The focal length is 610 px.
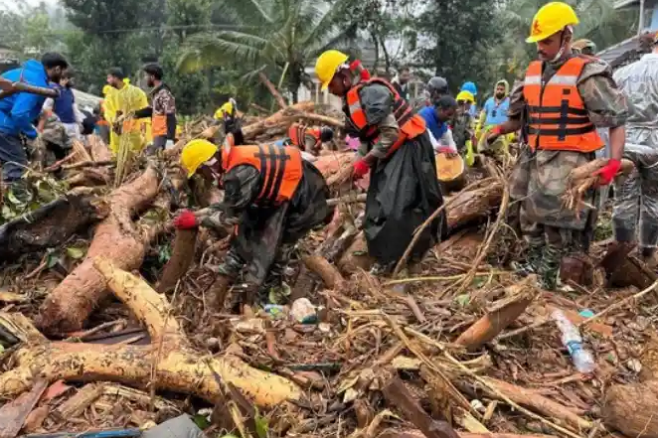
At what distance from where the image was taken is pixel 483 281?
3804 millimetres

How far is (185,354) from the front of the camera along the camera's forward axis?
2962mm

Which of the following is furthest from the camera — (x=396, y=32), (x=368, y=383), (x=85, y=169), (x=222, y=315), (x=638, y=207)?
(x=396, y=32)

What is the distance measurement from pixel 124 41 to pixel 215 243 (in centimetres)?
1756

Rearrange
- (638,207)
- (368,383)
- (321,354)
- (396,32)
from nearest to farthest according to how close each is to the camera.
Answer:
(368,383)
(321,354)
(638,207)
(396,32)

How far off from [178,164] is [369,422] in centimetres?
398

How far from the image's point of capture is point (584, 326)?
10.8 feet

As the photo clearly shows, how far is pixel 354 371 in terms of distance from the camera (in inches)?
107

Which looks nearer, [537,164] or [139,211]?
[537,164]

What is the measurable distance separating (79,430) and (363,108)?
246 cm

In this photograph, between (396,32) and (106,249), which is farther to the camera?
(396,32)

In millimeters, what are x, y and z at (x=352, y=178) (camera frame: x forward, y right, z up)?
(4478, 171, 300)

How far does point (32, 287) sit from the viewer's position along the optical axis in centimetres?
427

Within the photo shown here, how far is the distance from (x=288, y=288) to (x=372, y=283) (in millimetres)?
1043

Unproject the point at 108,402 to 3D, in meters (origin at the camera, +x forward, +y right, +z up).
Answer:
(2.96, -1.07, -0.90)

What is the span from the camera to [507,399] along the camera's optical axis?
2.54m

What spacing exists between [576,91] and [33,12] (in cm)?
6112

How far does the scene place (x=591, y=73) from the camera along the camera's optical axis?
355 cm

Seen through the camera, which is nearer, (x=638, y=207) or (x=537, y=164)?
(x=537, y=164)

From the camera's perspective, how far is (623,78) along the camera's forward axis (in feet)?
15.2

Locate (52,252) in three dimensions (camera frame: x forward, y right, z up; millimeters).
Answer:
(4462, -2040, -249)

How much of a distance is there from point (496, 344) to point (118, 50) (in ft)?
64.3

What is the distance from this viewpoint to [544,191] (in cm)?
383
